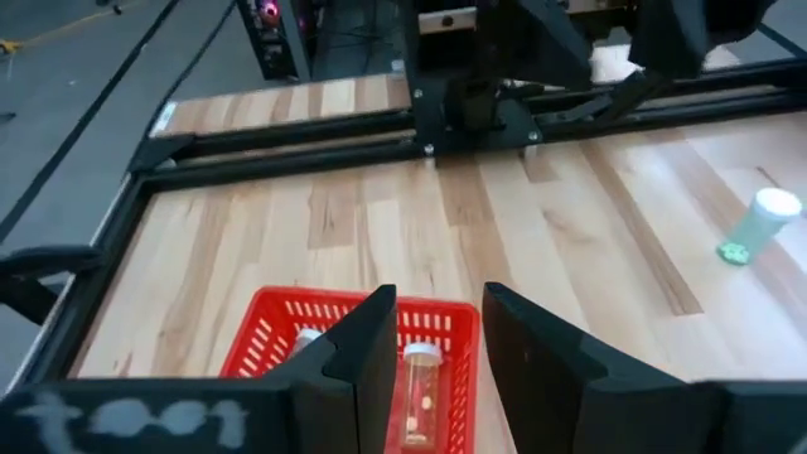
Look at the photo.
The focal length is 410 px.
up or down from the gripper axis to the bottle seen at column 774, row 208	down
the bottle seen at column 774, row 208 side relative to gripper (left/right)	right
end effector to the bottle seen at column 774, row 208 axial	17.7cm
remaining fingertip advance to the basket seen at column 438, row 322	14.0cm
